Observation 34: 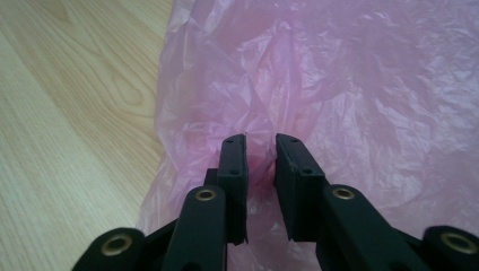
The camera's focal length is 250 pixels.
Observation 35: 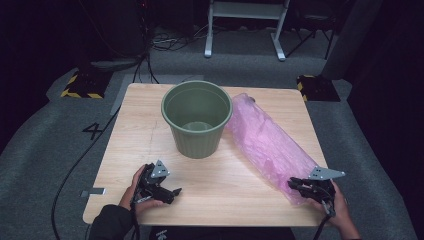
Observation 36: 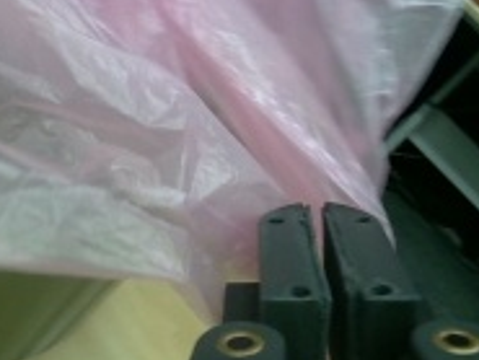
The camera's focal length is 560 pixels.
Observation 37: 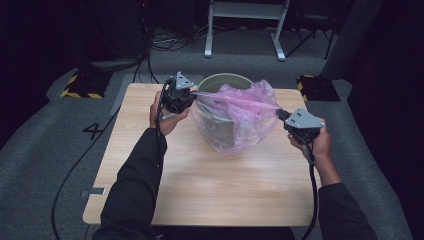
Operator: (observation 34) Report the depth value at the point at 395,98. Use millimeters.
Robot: roughly 117 mm
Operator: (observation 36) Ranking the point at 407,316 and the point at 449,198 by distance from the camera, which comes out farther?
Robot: the point at 449,198
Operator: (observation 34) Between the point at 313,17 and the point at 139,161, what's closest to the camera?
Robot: the point at 139,161
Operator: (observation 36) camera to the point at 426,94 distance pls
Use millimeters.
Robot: roughly 1858 mm
